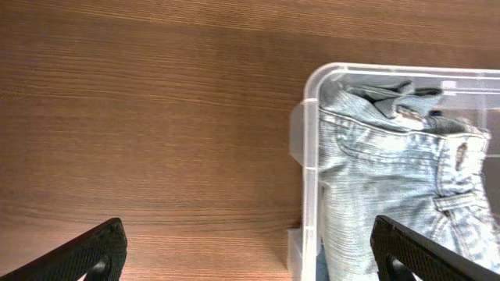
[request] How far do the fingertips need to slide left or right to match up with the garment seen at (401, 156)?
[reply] 15.7 cm to the right
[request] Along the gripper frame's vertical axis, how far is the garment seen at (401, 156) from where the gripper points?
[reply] 5.6 cm down
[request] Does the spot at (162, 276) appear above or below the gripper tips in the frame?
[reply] below
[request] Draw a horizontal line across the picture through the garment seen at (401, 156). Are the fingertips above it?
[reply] no
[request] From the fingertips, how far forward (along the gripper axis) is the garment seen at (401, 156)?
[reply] about 15.6 cm
